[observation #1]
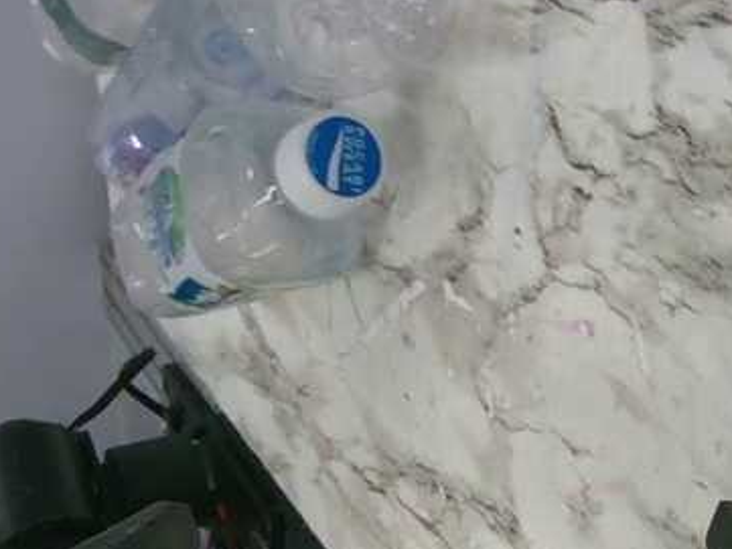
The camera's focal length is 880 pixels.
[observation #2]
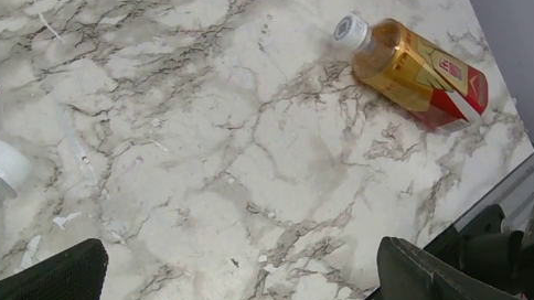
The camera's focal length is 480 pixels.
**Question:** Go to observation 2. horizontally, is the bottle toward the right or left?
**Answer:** Right.

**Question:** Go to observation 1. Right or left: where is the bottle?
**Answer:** Left.

